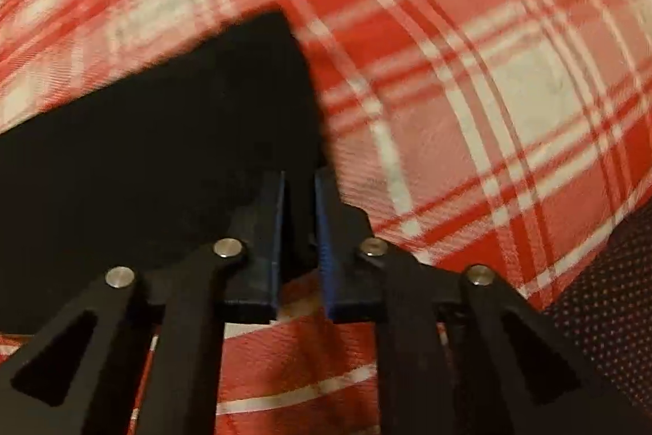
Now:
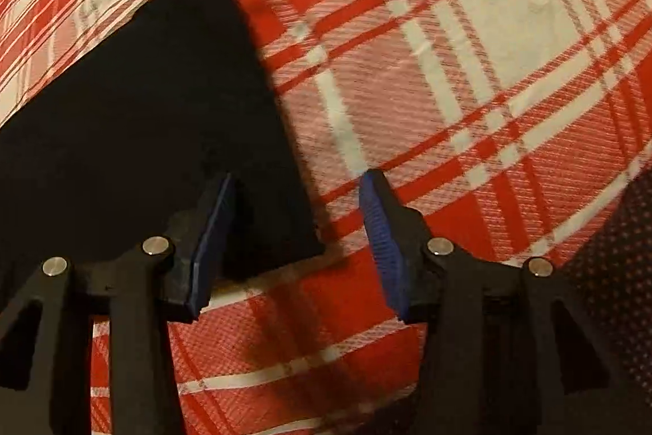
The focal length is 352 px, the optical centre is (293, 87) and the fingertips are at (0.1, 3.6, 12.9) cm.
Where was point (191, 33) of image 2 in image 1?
[251, 71]
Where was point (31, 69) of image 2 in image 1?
[49, 75]
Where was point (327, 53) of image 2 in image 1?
[382, 105]
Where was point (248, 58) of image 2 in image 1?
[309, 101]
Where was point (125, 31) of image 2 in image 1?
[182, 60]
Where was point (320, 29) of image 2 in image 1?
[376, 84]
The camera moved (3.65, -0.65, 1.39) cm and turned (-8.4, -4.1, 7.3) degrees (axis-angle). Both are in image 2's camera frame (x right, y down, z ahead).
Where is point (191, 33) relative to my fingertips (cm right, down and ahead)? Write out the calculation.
In image 1: (251, 71)
Lens distortion: small
Without the rotation = (251, 71) rotated by (8.4, 4.1, -7.3) degrees = (271, 23)
Parallax in x = 271 - 191 = 80 px
Pixels from centre = 271 - 293 = -22 px
Depth = (focal length * move right - pixels from centre * move ahead) / parallax = (352 * 3.65 - (-22) * 1.39) / 80 = (1284.8 - (-30.58)) / 80 = 1315.38 / 80 = 16.4 cm
Right of the camera ~ -4.9 cm
Down from the camera ~ -2.6 cm
From the fingertips = (right, down, depth) - fingertips = (-4.9, -2.6, 16.4) - (0.1, 3.6, 12.9) = (-5.0, -6.2, 3.5) cm
If I closed now, would that point be between the fingertips? no
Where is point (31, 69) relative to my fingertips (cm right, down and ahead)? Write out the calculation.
In image 1: (49, 75)
Lens distortion: too large to triangulate
Estimated depth ~ 24.3 cm
Right of the camera ~ -22.8 cm
Down from the camera ~ -1.5 cm
From the fingertips = (right, down, depth) - fingertips = (-22.8, -1.5, 24.3) - (0.1, 3.6, 12.9) = (-22.9, -5.1, 11.4) cm
If I closed now, would that point be between the fingertips? no
